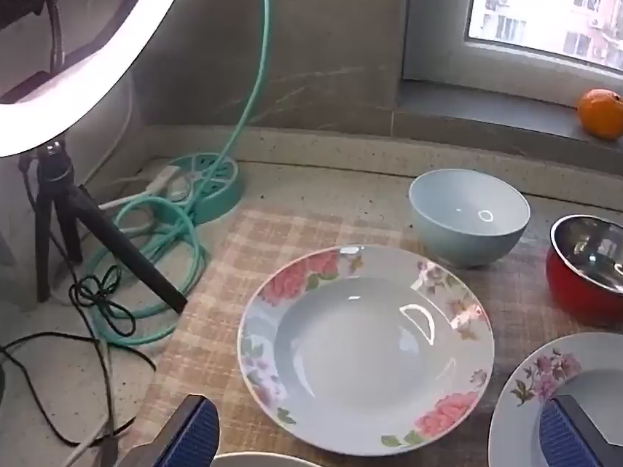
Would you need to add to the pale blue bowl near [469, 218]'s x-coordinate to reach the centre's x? No.
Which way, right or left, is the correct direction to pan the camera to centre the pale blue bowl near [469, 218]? Right.
